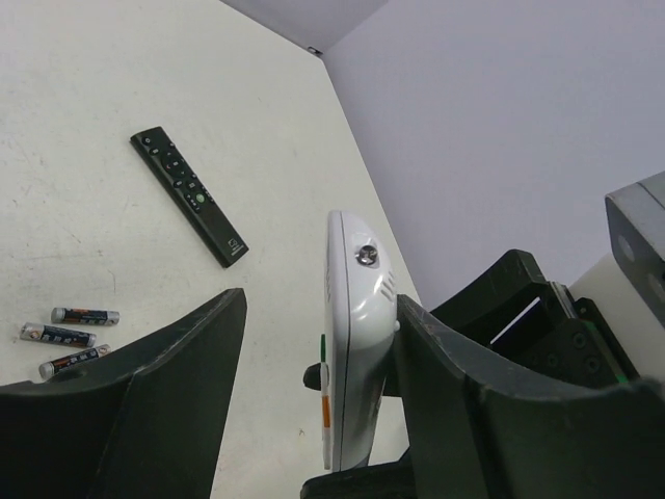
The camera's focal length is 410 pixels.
The span of the black remote at (153, 145) along its longest direction is 148 mm.
Of the black remote at (153, 145) and the battery at (73, 316), the lower depth value goes to the battery.
